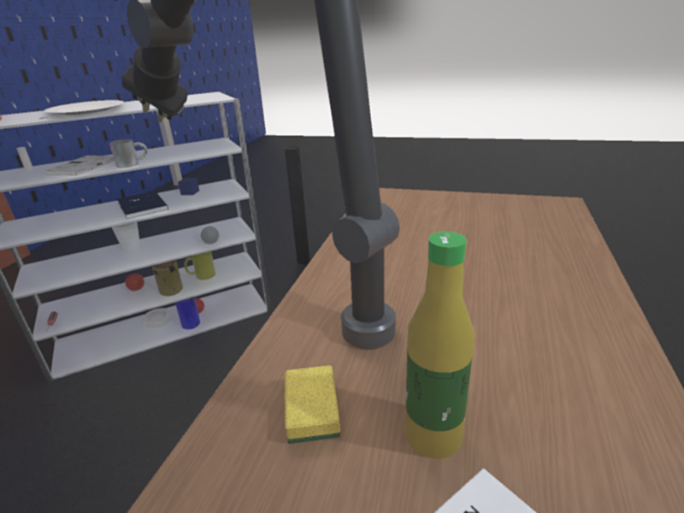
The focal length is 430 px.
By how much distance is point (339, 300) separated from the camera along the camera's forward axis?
695 mm

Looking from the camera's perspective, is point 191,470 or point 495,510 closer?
point 495,510

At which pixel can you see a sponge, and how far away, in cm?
(311,404), 47.2 cm

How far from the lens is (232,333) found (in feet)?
5.54

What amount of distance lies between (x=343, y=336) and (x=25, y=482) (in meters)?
1.13

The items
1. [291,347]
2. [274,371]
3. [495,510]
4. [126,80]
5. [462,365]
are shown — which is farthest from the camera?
[126,80]

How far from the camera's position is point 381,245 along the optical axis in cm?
52.8

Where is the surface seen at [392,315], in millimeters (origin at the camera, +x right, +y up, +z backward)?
(69, -81, -594)

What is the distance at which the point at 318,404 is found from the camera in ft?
1.55

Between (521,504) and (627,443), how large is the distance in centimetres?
28.8

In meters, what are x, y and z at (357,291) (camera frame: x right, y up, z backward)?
(0.021, -0.046, -0.564)

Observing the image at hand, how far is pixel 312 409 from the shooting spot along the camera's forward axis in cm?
46.5

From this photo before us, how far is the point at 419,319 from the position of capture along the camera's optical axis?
0.38 m

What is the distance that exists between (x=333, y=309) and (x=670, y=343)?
145.9 centimetres

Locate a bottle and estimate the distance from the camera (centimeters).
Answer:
(439,353), 37.1 centimeters

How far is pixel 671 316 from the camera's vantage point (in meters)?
1.65

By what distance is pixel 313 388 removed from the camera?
0.49 meters

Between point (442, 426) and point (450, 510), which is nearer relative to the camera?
point (450, 510)

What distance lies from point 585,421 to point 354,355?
27.4 centimetres
